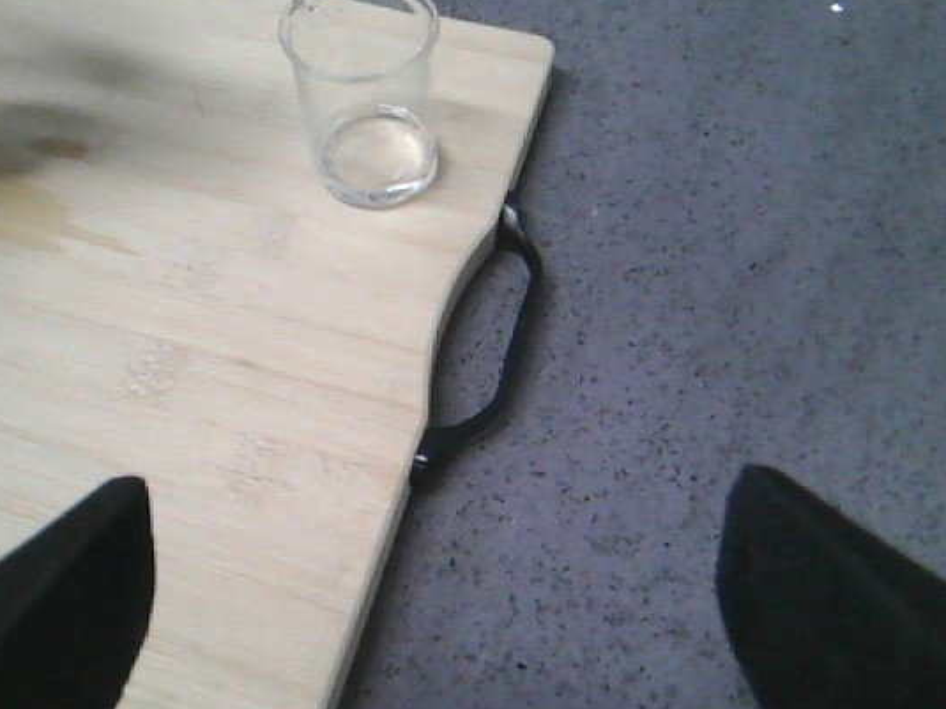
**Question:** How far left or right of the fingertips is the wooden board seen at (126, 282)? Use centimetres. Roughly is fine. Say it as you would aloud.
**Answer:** Left: ten centimetres.

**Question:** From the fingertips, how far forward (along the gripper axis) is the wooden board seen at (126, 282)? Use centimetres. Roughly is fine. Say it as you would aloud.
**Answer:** Seventeen centimetres.

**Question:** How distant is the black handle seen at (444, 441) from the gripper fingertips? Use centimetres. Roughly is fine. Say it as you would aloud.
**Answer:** Fourteen centimetres.

